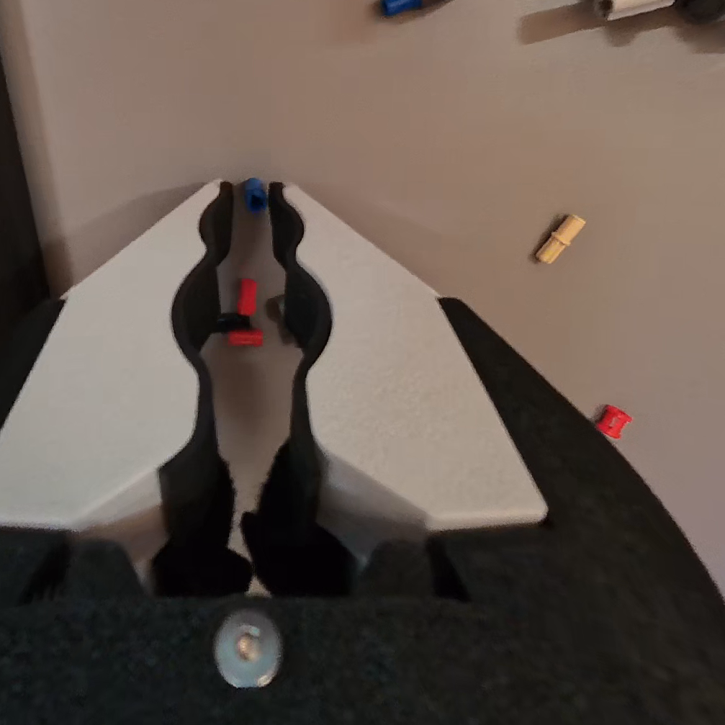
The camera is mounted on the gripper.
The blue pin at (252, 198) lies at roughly 5.9 in from the camera.
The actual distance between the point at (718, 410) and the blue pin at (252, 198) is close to 6.7 in.
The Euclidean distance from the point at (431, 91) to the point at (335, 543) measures 5.7 in.
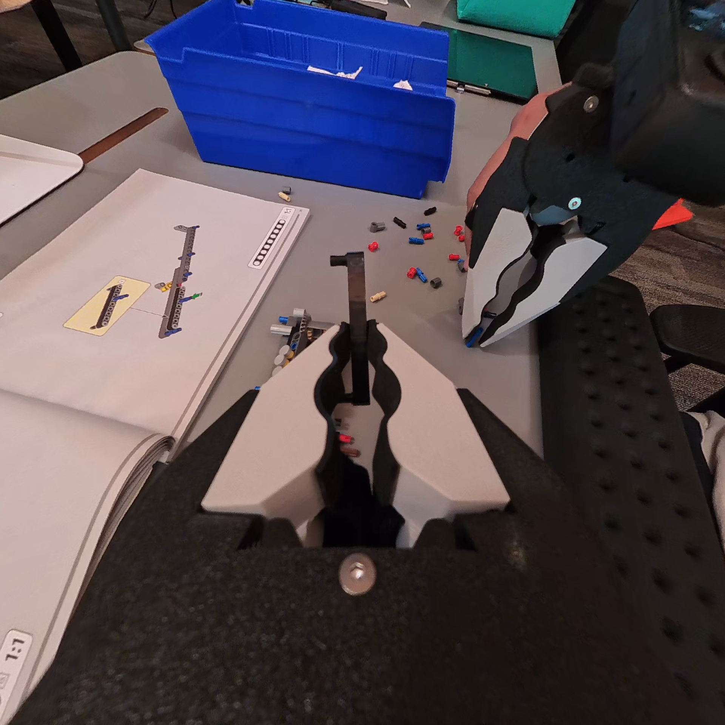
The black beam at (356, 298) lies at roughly 5.4 in from the camera.
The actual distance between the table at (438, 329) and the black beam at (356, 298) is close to 5.7 in.
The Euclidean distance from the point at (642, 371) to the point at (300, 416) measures 11.2 in.
